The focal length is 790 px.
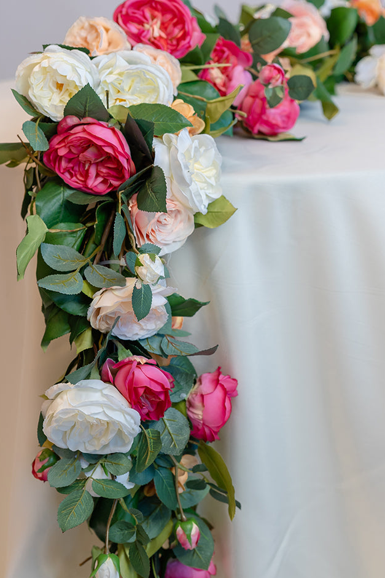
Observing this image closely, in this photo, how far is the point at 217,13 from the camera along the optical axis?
4.25 feet

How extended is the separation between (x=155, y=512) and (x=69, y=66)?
1.64ft

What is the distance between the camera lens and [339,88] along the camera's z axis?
1.54 m

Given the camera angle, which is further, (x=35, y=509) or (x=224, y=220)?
(x=35, y=509)

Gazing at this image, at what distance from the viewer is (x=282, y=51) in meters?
1.34

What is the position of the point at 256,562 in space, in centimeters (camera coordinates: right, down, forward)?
(8, 33, 95)

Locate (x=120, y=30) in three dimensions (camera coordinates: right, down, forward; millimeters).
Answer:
(-91, -326, 1002)

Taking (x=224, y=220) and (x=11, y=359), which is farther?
(x=11, y=359)

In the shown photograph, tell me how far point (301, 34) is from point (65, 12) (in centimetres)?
126

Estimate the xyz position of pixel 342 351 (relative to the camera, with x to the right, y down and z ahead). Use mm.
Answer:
(173, 72, 907)

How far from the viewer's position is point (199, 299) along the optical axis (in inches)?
35.3

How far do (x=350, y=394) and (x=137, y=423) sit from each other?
265 mm

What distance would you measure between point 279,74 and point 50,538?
2.28 ft

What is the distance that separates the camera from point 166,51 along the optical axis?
1001mm

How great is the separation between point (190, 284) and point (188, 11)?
38 centimetres

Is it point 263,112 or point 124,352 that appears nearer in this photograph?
point 124,352

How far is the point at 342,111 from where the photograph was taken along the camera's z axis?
1297 mm

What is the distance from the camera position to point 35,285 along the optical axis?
92cm

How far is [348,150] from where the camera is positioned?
3.27 feet

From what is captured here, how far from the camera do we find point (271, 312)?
0.91m

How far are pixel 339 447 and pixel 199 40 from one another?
56cm
